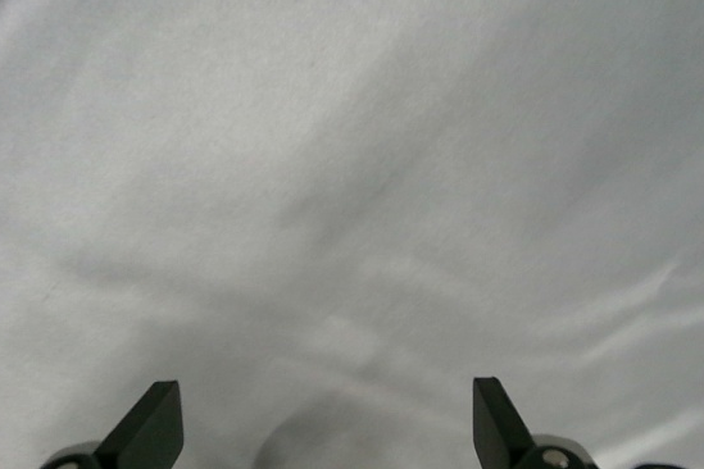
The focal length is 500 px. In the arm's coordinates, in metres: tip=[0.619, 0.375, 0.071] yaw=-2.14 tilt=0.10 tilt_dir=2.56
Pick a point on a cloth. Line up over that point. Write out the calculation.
Cloth: pixel (319, 160)
Spot straight below the gripper: (336, 301)
Offset right in the picture: about -0.005 m
Offset up in the picture: about 0.066 m
Picture right, in the arm's axes = (cos(yaw), sin(yaw)) = (cos(-2.14), sin(-2.14)) = (-0.539, -0.842)
Picture up, in the arm's axes = (-sin(yaw), cos(yaw)) = (0.842, -0.539)
Move = offset right * picture right + offset up * picture up = -0.005 * (-0.539, -0.842) + 0.066 * (0.842, -0.539) = (0.058, -0.031) m
Target = tip + move = (0.619, 0.375) + (0.058, -0.031) = (0.677, 0.344) m
Length of the move = sqrt(0.058^2 + (-0.031)^2) = 0.066 m
Lined up to begin with (within 0.02 m)? 0.066 >= 0.02, so no
